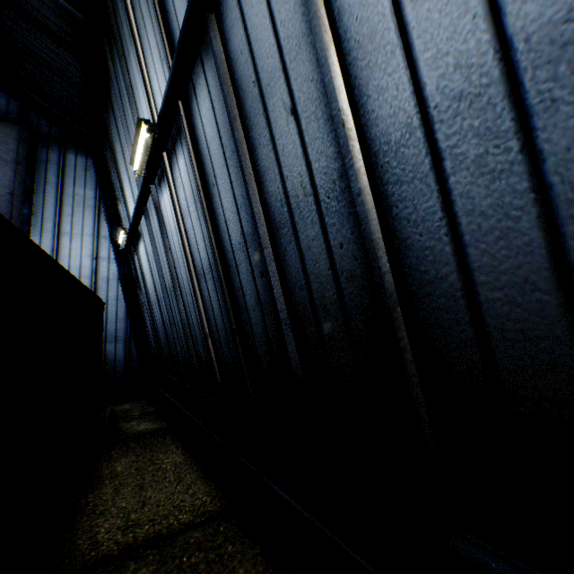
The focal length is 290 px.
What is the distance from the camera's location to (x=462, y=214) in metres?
1.58

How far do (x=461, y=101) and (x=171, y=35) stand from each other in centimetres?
485

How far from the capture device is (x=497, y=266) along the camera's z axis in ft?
4.91

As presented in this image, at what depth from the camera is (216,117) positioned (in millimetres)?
3688

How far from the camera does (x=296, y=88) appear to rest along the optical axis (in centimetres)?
243

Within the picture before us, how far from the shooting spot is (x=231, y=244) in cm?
403

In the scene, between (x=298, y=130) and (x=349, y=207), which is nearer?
(x=349, y=207)

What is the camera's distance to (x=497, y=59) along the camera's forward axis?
1.34 m

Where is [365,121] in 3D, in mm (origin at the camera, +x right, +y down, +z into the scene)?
(536, -1131, 1961)

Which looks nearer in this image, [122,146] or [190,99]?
[190,99]

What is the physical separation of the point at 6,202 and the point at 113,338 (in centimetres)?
608

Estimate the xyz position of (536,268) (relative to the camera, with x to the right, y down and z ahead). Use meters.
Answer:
(1.19, -0.09, 1.37)

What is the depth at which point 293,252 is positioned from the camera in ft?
9.51

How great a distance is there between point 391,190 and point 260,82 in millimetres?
1902

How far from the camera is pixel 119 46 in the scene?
272 inches

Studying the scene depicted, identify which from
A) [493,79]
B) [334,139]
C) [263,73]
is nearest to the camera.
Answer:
[493,79]

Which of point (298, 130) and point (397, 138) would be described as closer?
point (397, 138)

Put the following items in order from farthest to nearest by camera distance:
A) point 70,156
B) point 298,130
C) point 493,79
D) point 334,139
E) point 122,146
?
point 70,156, point 122,146, point 298,130, point 334,139, point 493,79

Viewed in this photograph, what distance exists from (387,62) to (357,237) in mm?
1094

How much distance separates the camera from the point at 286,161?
2723mm

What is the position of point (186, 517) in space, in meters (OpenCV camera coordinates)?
(-1.35, 3.11, 3.87)

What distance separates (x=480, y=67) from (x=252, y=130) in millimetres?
2225

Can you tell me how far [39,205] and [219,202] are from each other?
36.9 ft
